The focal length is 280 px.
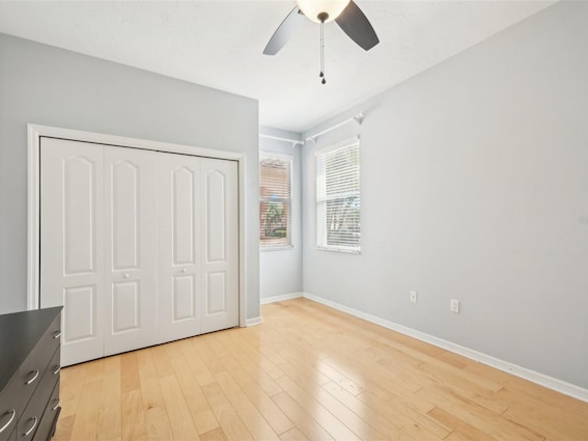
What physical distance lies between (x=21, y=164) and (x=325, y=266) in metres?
3.59

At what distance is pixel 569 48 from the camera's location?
206 cm

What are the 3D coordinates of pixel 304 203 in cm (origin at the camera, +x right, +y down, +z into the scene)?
(16, -28, 466)

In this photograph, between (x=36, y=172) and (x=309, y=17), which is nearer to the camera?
(x=309, y=17)

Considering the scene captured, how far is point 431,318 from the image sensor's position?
2901 millimetres

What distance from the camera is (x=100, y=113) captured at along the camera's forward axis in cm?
254

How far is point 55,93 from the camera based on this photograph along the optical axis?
2.36 m

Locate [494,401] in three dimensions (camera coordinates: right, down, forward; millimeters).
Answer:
(1379, 1249, 1975)

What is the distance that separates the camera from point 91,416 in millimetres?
1749

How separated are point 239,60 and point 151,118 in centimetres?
106

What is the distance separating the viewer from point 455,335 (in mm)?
2705

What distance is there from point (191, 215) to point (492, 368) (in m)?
3.16

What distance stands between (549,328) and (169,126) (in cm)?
378

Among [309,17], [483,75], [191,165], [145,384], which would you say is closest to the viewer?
[309,17]

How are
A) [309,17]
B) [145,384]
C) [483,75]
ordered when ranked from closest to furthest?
[309,17] < [145,384] < [483,75]

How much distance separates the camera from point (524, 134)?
2282 mm

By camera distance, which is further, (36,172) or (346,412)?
(36,172)

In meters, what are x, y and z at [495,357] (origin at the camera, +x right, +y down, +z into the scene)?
(1.71, 1.17, 2.44)

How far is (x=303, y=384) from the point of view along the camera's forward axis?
214 centimetres

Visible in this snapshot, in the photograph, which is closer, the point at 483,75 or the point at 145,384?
the point at 145,384

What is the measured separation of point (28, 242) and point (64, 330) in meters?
0.82

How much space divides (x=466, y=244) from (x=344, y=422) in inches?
74.1

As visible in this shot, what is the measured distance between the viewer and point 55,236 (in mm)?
2335
